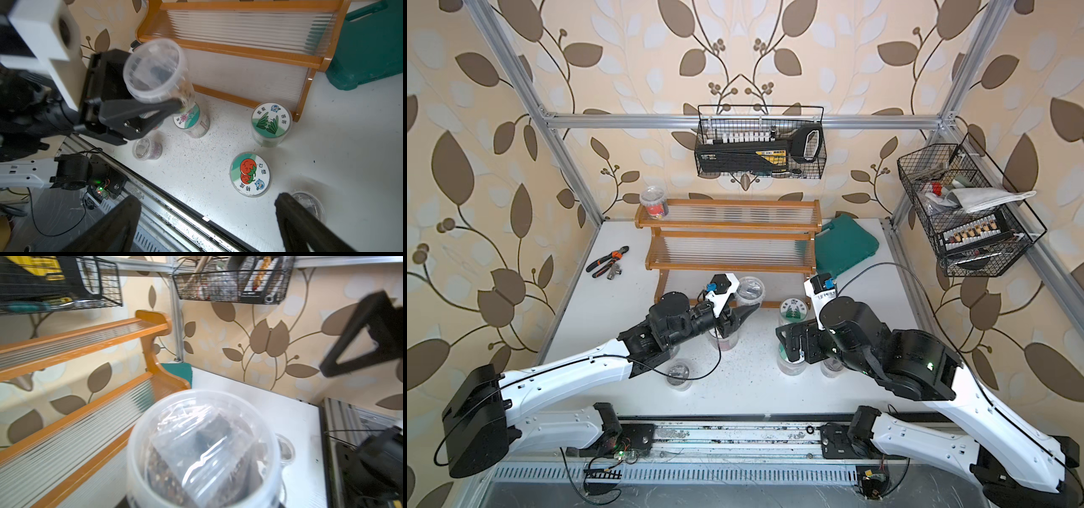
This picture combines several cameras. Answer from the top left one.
The horizontal offset in the image from the tool tip to the grass jar at (271, 122) is 0.14 m to the right.
For alignment with the tomato jar at (249, 173), the direction of travel is right.
The distance from the fingertips to the flower jar at (190, 118) is 0.29 m.
To be level with the tomato jar at (249, 173), the gripper must still advance 0.15 m.
The approach-axis offset between the TCP and the grass jar at (271, 122) is 0.21 m.
